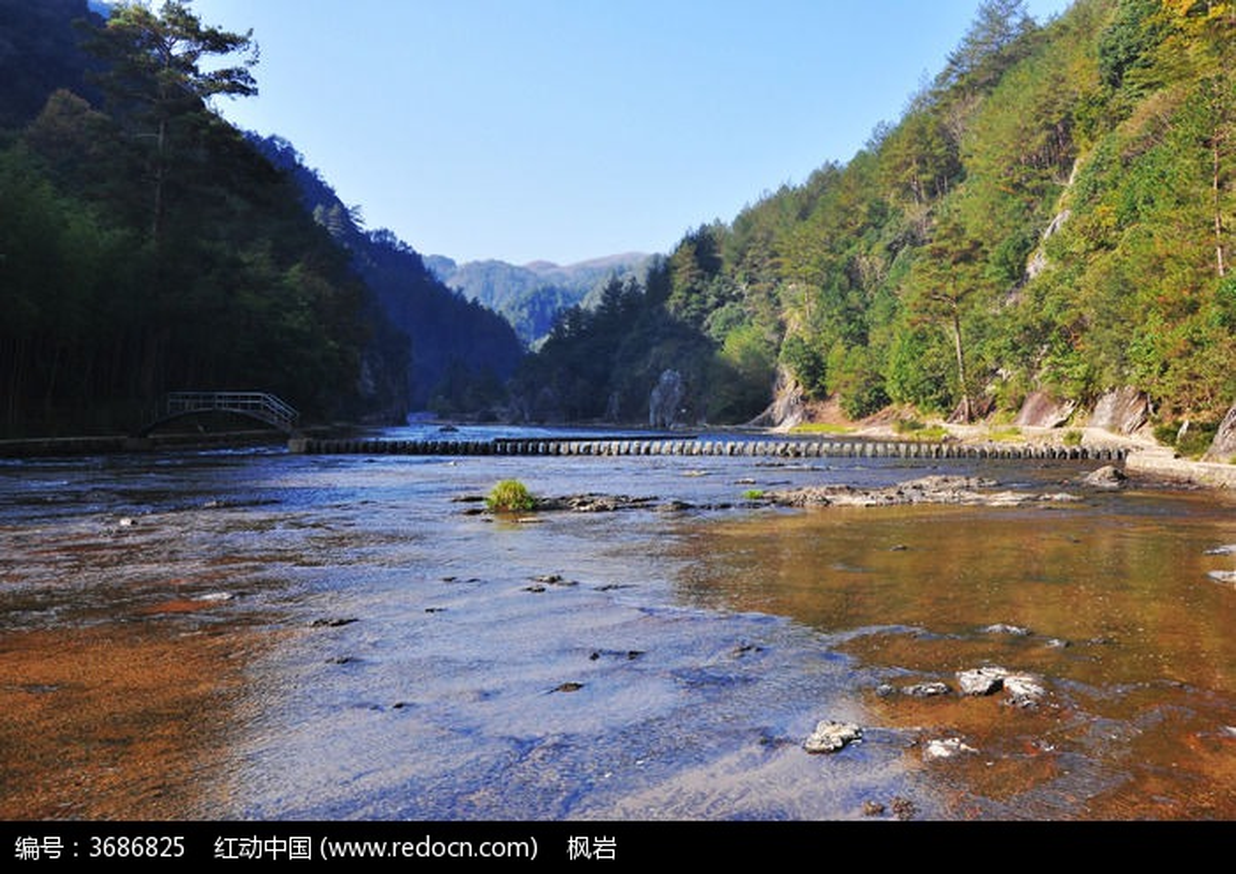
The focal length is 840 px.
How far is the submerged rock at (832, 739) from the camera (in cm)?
541.0
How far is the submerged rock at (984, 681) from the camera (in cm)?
655.9
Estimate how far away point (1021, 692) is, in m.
6.344
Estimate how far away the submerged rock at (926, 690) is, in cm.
648.4
